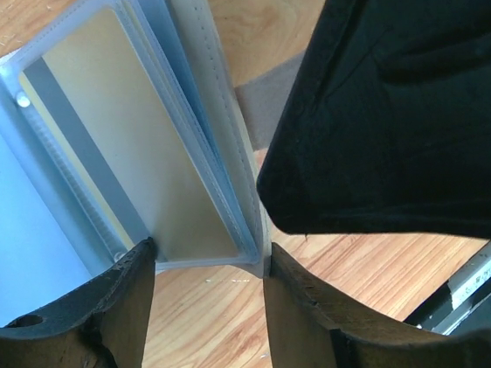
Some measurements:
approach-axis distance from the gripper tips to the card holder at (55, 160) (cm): 2.7
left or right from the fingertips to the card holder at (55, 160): left
